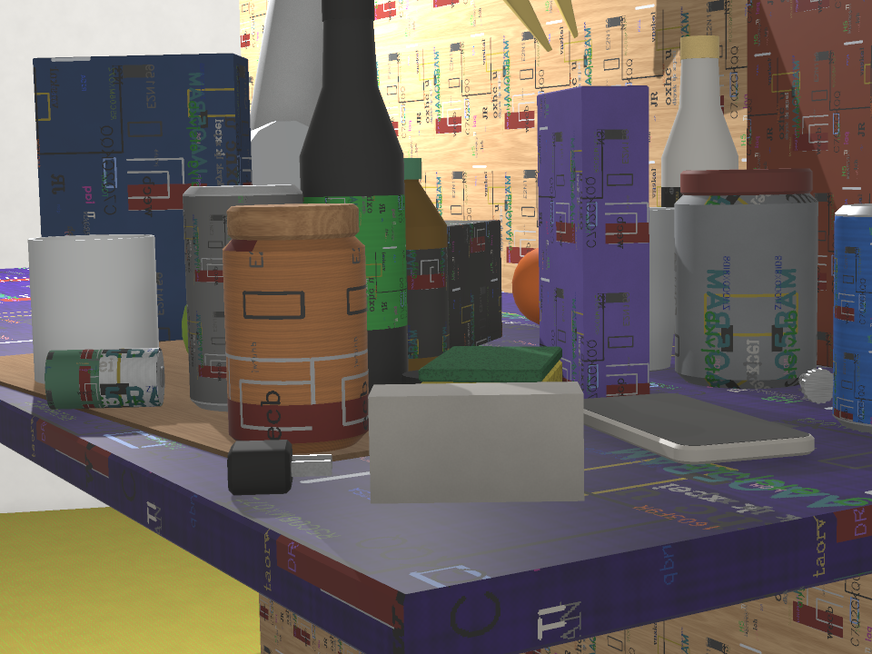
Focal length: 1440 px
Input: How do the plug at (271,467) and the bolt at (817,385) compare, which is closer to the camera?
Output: plug
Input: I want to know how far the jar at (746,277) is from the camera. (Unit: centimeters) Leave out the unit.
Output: 83.6
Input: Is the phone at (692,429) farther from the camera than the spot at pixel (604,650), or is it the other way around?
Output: spot at pixel (604,650)
